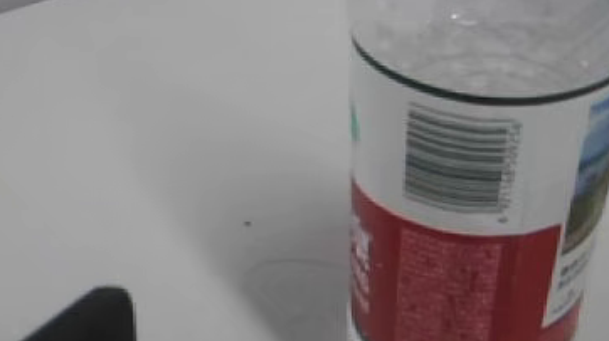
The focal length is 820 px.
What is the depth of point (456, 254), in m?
0.177
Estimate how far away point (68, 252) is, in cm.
28.3
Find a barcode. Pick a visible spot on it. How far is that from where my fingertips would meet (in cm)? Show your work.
Where the fingertips would meet: at (417, 331), depth: about 12.0 cm
Barcode: at (460, 157), depth: about 16.2 cm
Forward = object depth - fingertip depth = 16.2 - 12.0 = 4.2 cm
Right of the fingertips: about 0.9 cm
Down from the fingertips: about -2.3 cm
Distance = sqrt(forward^2 + right^2 + down^2) = sqrt(4.2^2 + 0.9^2 + (-2.3)^2) = 4.9 cm
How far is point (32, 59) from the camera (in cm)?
38.6
